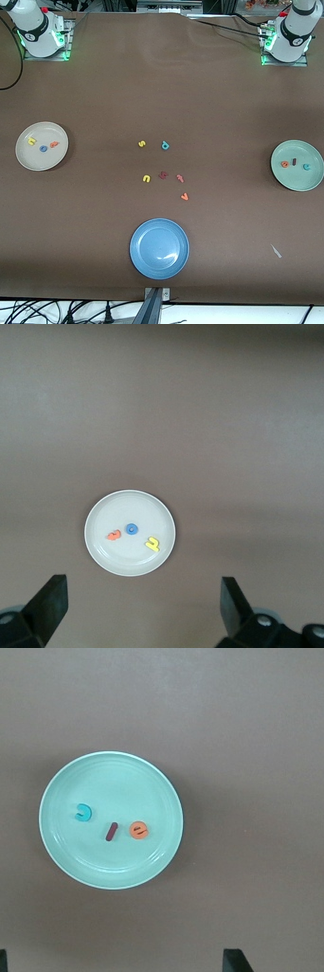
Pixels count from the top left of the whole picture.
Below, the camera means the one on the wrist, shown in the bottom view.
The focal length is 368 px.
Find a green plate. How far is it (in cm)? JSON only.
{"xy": [111, 871], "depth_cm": 53.7}
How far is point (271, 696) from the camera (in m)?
0.478
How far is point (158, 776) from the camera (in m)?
0.487
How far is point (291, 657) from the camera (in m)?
0.464
